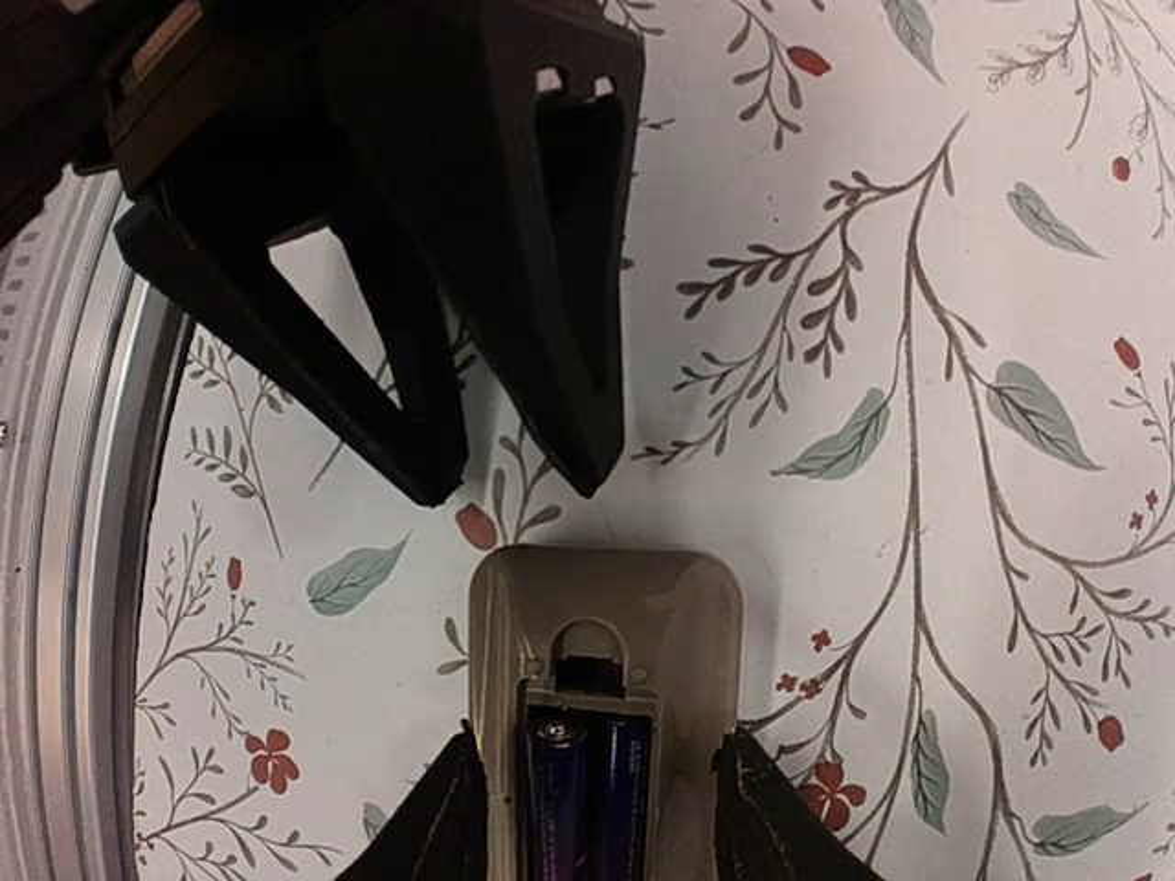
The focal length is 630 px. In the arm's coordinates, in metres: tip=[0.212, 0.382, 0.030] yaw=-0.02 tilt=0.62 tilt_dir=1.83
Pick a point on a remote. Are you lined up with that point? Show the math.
Remote: at (606, 624)
Where the gripper would land, going straight down: (600, 754)
Offset right in the image ~ 0.002 m
Offset up in the image ~ 0.022 m
Image right, in the arm's axes = (cos(yaw), sin(yaw)) = (cos(-0.02), sin(-0.02)) = (1.000, -0.020)
Image up, in the arm's axes = (-sin(yaw), cos(yaw)) = (0.020, 1.000)
Move = offset right * image right + offset up * image up = 0.002 * (1.000, -0.020) + 0.022 * (0.020, 1.000) = (0.002, 0.022) m
New position = tip + move = (0.212, 0.382) + (0.002, 0.022) = (0.214, 0.404) m
Distance to move = sqrt(0.002**2 + 0.022**2) = 0.022 m
Lined up (within 0.02 m)? 0.022 >= 0.02, so no
